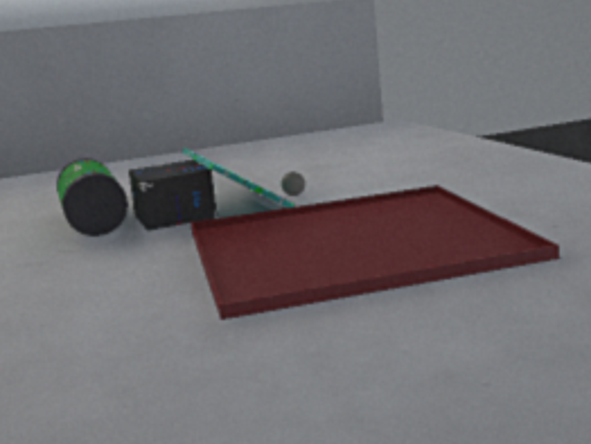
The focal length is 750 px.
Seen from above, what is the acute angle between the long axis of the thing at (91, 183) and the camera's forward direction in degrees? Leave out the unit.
19

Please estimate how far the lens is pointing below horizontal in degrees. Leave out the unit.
16

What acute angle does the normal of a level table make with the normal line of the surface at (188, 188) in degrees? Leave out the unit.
89

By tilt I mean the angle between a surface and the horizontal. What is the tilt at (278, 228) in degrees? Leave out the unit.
1

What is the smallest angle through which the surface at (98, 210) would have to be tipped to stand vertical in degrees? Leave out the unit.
0

